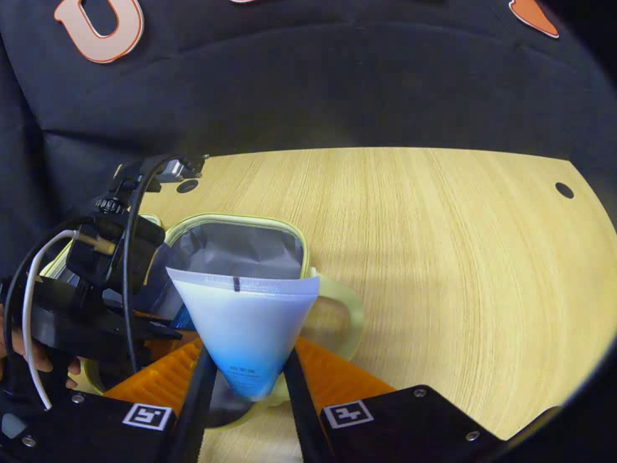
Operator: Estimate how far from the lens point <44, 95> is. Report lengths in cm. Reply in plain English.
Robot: Point <44, 95> has a depth from the camera of 37.1 centimetres.
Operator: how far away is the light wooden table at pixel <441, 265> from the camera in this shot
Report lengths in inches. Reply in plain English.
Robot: The z-distance from the camera to the light wooden table at pixel <441, 265> is 13.2 inches.
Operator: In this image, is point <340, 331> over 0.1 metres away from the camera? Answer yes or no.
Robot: Yes.
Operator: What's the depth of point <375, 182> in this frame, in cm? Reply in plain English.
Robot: The z-distance from the camera to point <375, 182> is 47.7 centimetres.
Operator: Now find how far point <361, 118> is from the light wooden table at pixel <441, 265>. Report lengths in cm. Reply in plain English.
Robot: Measured point to point, the light wooden table at pixel <441, 265> and point <361, 118> are 32.9 centimetres apart.
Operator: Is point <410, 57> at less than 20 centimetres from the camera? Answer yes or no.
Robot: No.
